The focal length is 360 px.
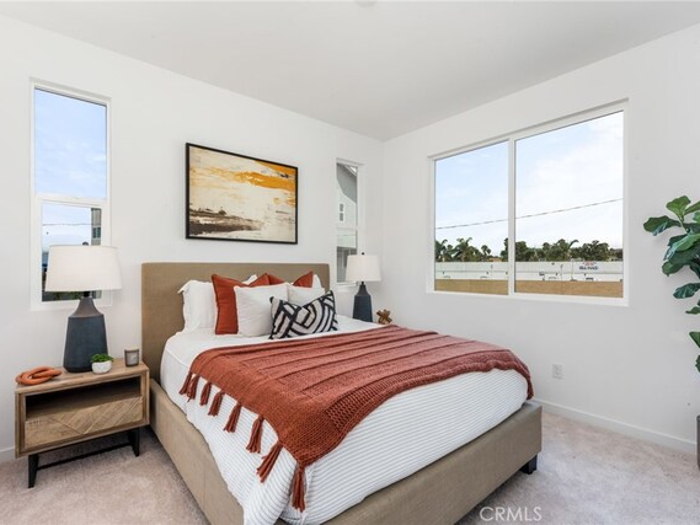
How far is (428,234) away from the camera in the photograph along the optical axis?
13.0ft

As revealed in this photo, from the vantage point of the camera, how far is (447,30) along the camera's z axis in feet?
7.69

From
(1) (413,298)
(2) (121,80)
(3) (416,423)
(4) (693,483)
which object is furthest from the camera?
(1) (413,298)

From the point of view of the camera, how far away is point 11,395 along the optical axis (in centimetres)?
233

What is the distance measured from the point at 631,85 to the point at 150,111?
140 inches

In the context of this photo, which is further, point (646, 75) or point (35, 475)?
point (646, 75)

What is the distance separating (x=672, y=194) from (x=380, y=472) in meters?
2.57

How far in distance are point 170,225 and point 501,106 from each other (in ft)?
9.97

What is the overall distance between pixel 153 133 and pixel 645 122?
359cm

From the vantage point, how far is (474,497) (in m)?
1.60

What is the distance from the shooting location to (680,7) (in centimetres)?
207

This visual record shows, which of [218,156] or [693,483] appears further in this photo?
[218,156]

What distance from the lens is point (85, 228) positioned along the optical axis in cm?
266

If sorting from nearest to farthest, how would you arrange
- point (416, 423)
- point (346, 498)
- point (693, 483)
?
point (346, 498) < point (416, 423) < point (693, 483)

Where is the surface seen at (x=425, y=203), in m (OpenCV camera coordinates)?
(0.84, -0.65, 3.95)

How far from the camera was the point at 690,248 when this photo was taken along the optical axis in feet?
6.48

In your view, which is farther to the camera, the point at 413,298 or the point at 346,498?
the point at 413,298

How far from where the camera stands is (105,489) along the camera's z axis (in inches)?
77.4

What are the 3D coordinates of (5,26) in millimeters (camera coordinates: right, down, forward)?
(-2123, -1462, 2353)

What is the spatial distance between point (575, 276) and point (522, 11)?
195 centimetres

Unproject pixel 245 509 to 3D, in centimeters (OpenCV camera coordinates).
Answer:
(-34, 81, 121)

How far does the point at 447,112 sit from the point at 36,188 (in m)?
3.37

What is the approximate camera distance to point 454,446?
1.55 m
